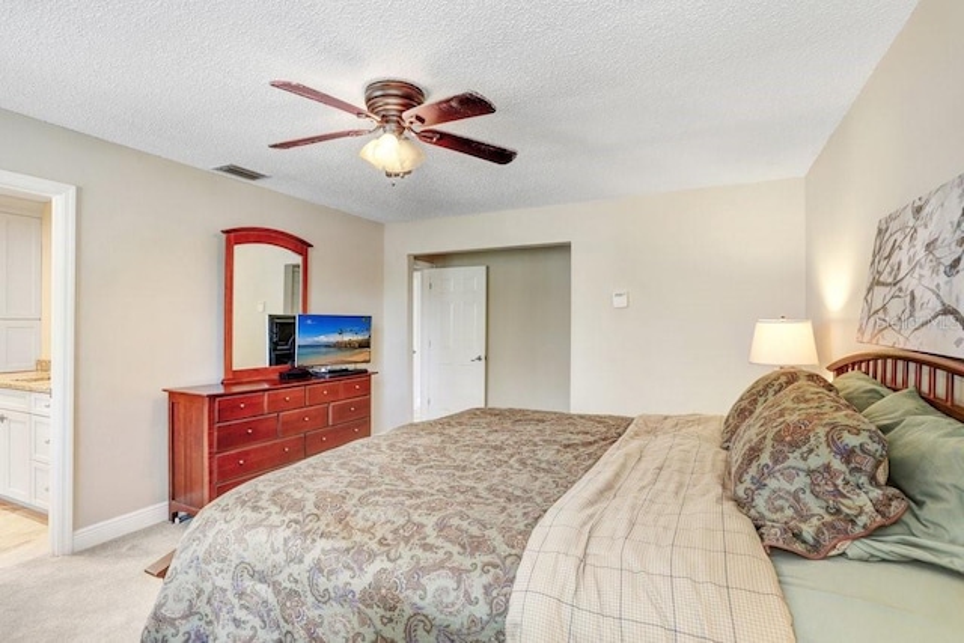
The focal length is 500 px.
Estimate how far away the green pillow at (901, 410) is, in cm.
145.1
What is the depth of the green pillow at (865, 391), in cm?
176.1
